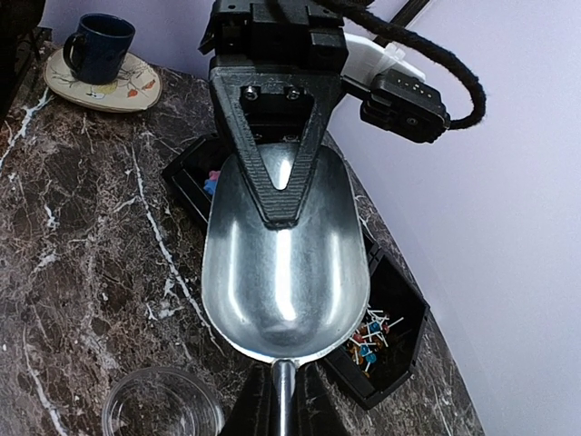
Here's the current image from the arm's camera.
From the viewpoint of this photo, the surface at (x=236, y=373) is 27.5 cm away.
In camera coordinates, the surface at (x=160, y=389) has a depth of 22.4 cm.
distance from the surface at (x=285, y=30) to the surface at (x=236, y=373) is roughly 28.4 cm
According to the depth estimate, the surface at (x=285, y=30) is 13.0 cm from the camera.
